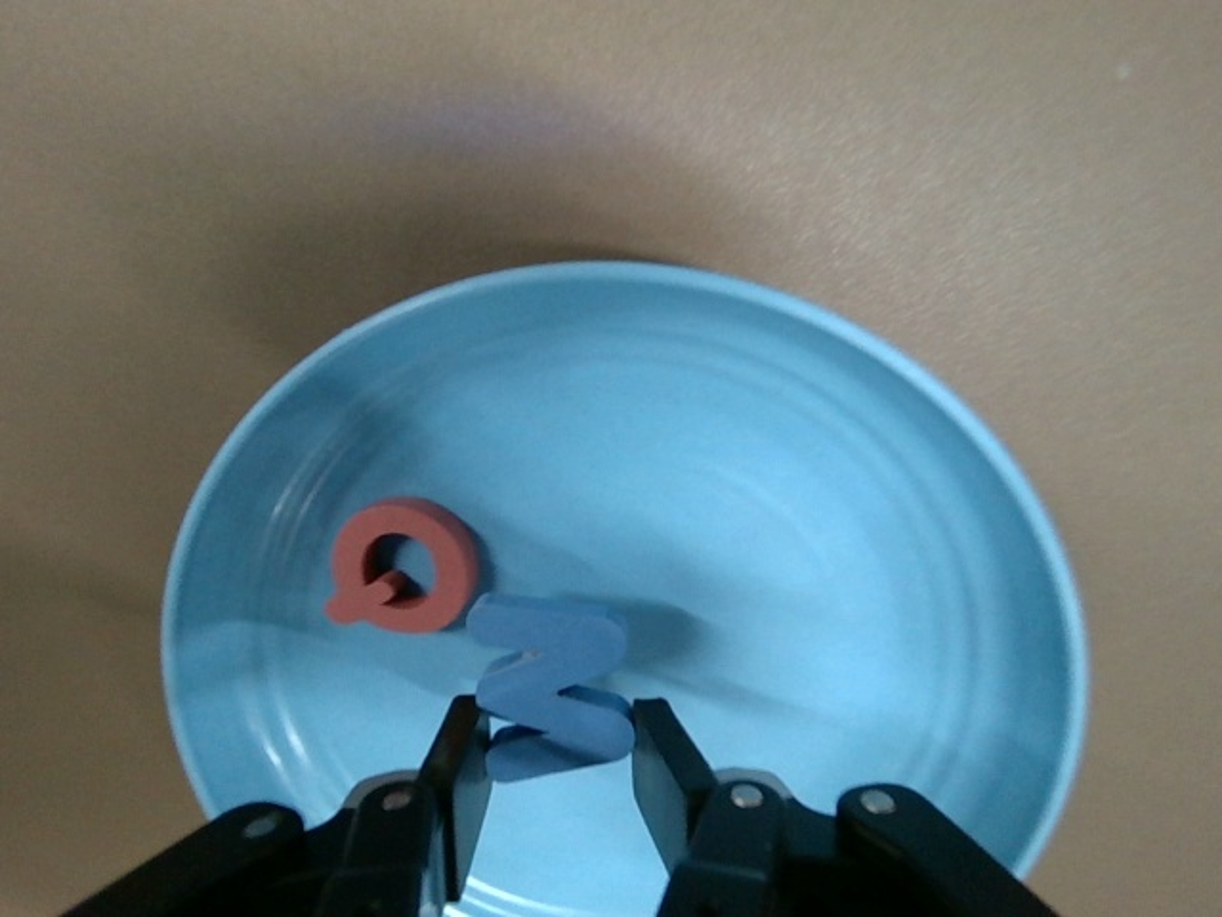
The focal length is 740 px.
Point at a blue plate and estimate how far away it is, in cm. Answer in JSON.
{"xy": [680, 447], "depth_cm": 16.0}
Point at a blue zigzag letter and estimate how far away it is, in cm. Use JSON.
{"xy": [569, 726], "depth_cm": 14.3}
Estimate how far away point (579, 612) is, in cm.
14.3
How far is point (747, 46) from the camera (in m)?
0.139
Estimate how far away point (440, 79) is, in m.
0.145
